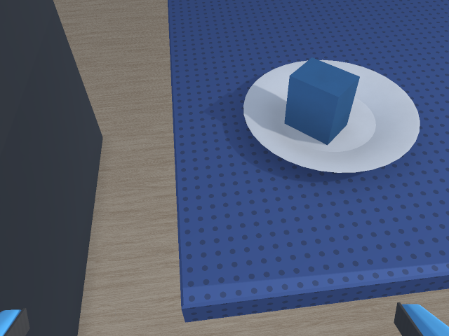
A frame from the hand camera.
### What is the fingertip distance to the block? A rough figure will do. Answer in a sentence.
The distance separating the block from the fingertips is 274 millimeters.

### Distance of the plate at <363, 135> from the lens? A rough figure will do. Answer in a sentence.
The plate lies at roughly 378 millimeters from the camera.

### Where does the plate sit, left or right, with respect to the gripper? Answer in a sentence.
Aligning the TCP with the plate requires a shift to the right.

### Give me the side offset to the point at <339, 273>, measured from the fingertips. A rough figure will do. Answer in a sentence.
Centering the tool tip on the point at <339, 273> calls for a sideways translation of 91 millimeters right.

### How far is it from the fingertips to the point at <237, 233>? A rough figure will do. Reply in plain English.
Straight-line range from the fingertips to the point at <237, 233>: 213 millimeters.

